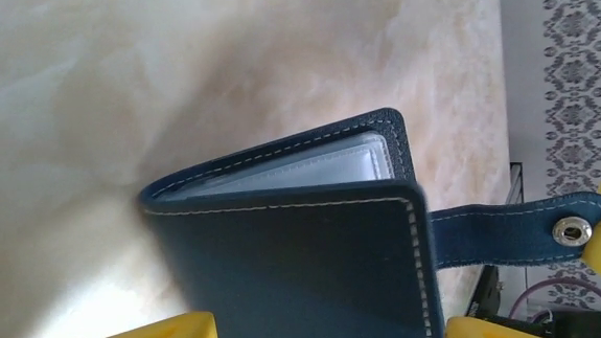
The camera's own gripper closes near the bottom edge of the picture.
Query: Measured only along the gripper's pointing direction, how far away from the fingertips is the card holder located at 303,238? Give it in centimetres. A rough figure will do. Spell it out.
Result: one centimetre
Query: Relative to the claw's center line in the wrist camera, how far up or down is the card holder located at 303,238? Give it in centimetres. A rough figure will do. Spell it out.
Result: up: two centimetres
